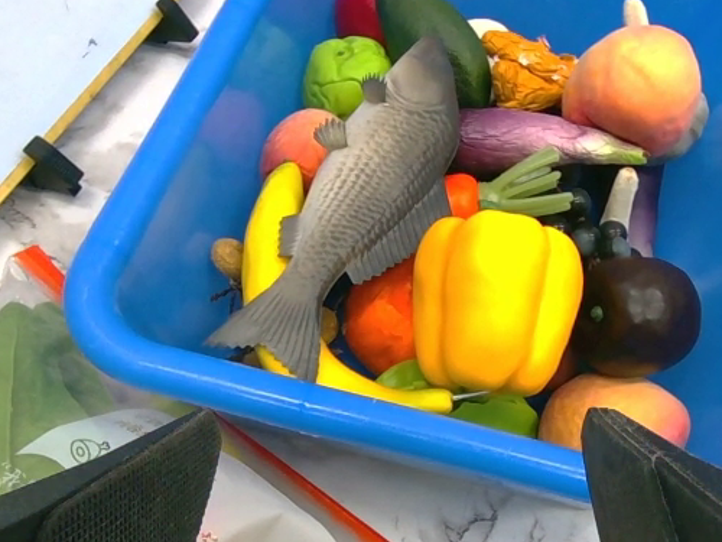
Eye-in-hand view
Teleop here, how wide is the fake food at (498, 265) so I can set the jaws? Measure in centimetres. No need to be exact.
7
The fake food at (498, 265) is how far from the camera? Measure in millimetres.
268
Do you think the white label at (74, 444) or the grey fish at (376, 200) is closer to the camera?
white label
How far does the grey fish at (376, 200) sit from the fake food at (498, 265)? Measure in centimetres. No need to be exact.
8
